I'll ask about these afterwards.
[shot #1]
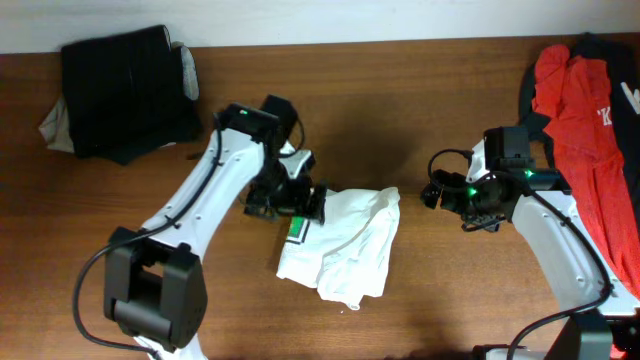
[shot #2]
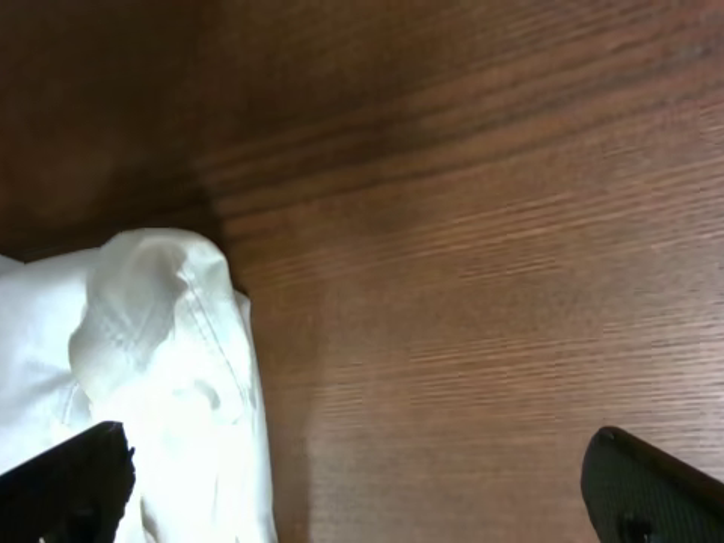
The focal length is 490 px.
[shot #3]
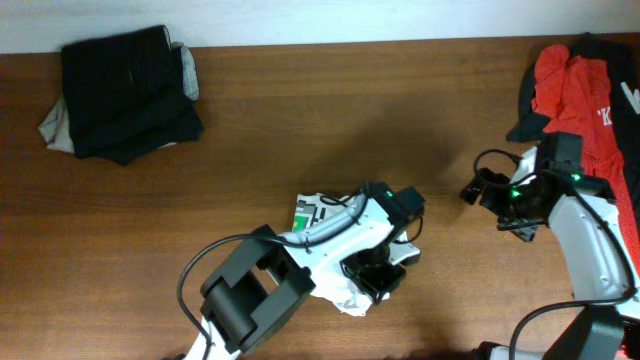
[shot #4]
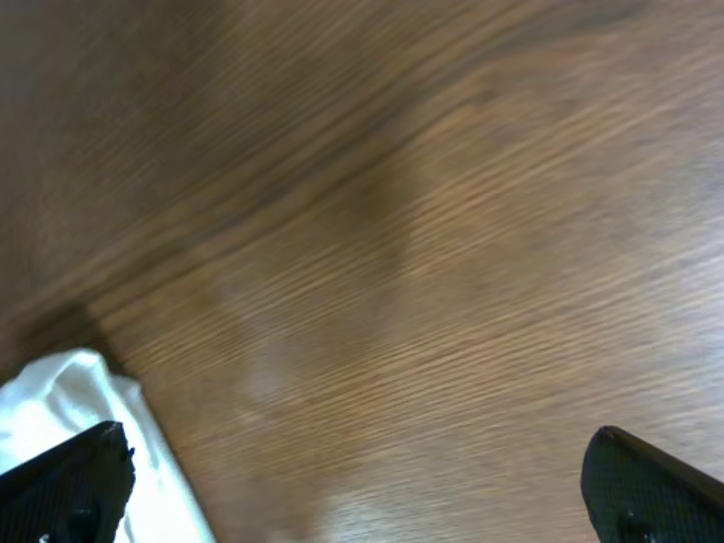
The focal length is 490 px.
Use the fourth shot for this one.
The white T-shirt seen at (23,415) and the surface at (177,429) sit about 6.6 cm from each other.
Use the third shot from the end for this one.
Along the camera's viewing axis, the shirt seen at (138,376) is 18.8 cm out.
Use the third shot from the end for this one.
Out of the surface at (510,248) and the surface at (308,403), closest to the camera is the surface at (510,248).
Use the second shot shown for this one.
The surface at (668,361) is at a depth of 16.0 cm.
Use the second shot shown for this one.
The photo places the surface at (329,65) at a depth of 17.2 cm.
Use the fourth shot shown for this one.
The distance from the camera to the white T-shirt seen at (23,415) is 21.3 cm.
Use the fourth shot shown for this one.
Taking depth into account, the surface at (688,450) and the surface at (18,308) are 30.7 cm apart.
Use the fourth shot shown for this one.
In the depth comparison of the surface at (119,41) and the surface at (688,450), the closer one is the surface at (688,450).
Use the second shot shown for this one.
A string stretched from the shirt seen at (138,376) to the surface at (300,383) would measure 6.5 cm.
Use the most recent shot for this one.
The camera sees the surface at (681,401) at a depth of 16.2 cm.
